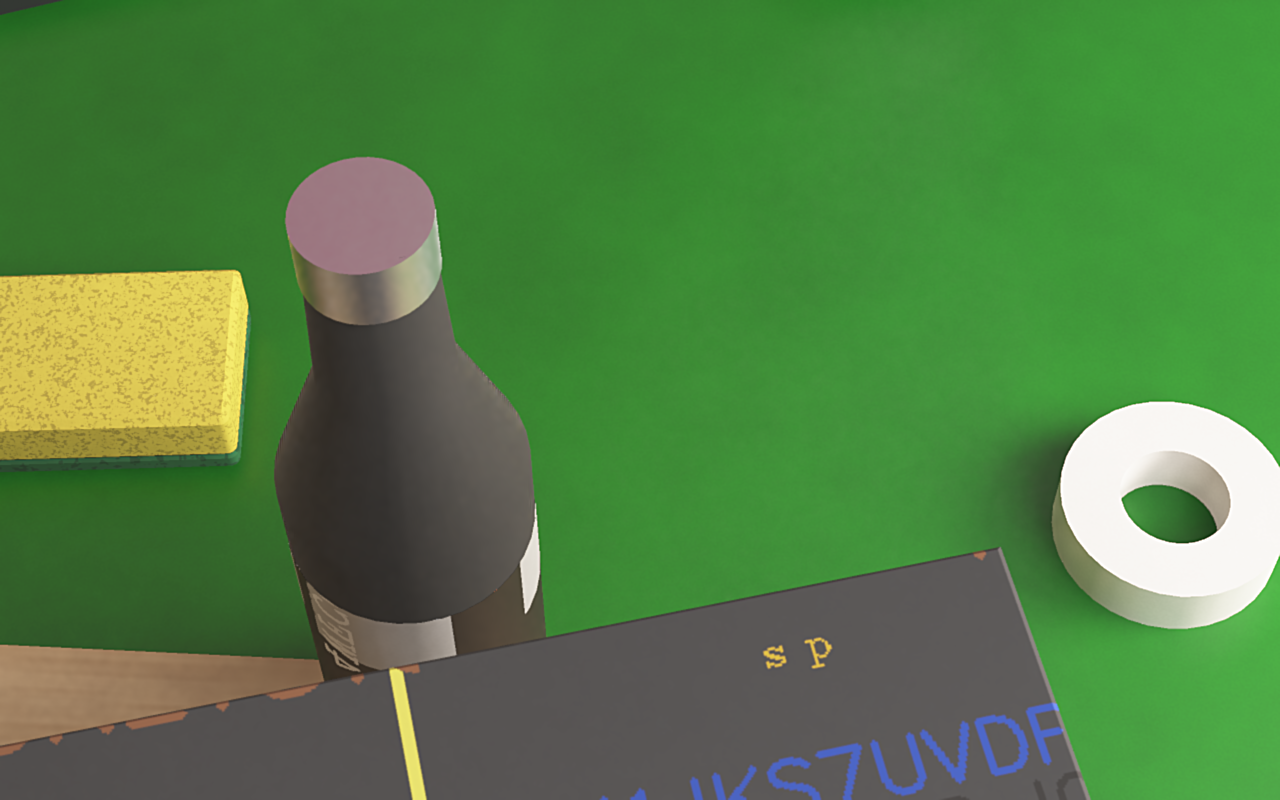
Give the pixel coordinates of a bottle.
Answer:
(398, 442)

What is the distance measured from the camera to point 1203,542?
67.2cm

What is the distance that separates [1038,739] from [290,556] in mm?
383

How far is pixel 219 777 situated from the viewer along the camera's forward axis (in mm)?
344

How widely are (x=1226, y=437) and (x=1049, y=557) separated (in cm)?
6.3

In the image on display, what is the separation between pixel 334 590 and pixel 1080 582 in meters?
0.243

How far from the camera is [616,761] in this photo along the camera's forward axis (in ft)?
1.133

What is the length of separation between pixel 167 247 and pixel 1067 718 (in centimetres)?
32.2

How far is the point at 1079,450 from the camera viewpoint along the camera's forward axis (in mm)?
690

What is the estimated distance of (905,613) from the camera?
359 millimetres

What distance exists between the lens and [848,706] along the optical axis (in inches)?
13.78

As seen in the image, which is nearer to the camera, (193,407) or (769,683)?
(769,683)

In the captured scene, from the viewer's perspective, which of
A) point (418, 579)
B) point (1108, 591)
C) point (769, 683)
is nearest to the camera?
point (769, 683)

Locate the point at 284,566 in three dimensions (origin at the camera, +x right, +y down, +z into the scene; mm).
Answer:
(-105, 49, 692)

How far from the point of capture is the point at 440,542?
527 mm

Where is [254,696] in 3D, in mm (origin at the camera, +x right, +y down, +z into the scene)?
(-58, 45, 352)

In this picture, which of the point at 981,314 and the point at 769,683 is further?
the point at 981,314

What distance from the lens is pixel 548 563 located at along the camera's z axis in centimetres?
69.2
